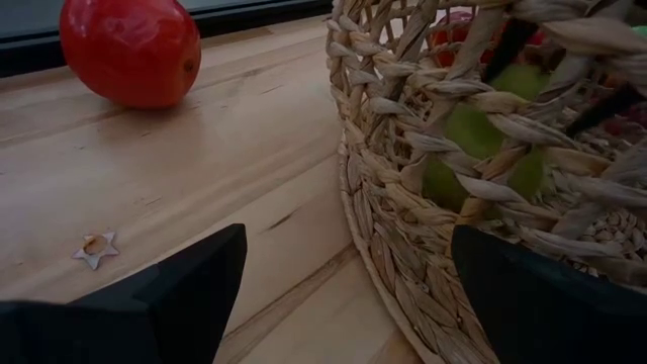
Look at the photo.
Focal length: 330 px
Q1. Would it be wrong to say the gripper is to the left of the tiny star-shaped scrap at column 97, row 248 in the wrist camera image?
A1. yes

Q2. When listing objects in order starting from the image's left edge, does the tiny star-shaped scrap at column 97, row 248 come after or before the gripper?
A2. before

